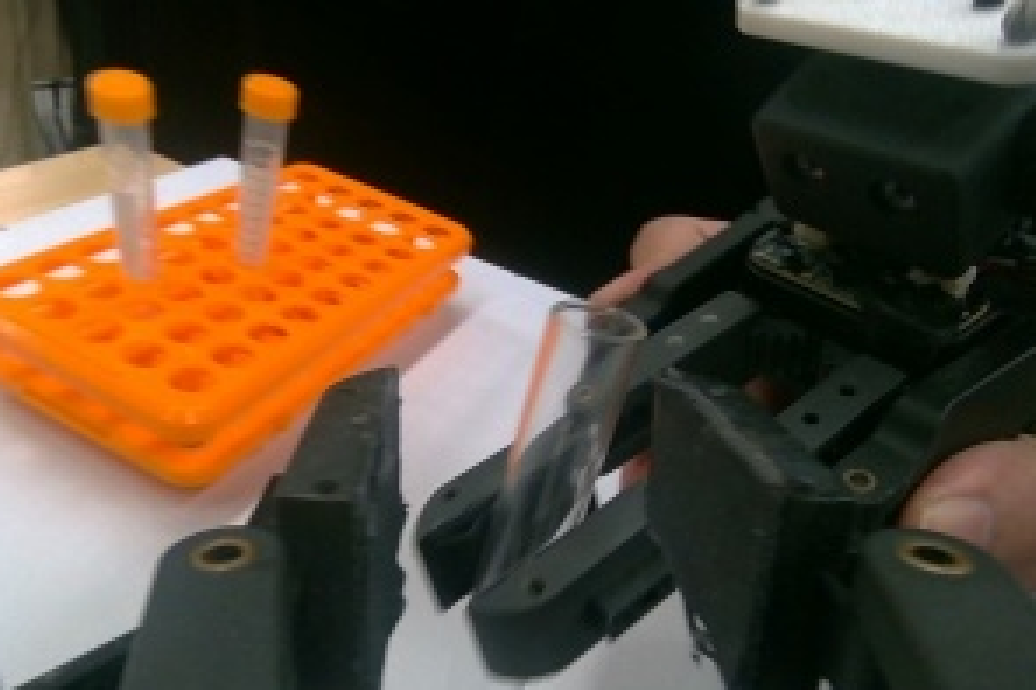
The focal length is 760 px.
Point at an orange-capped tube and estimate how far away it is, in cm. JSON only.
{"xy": [267, 96], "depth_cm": 30.1}
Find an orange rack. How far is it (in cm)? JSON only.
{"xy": [176, 362], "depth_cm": 28.2}
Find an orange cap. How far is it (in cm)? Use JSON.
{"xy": [120, 89], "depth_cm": 26.7}
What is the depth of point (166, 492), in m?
0.30
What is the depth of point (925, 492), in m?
0.13
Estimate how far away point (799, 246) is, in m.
0.16
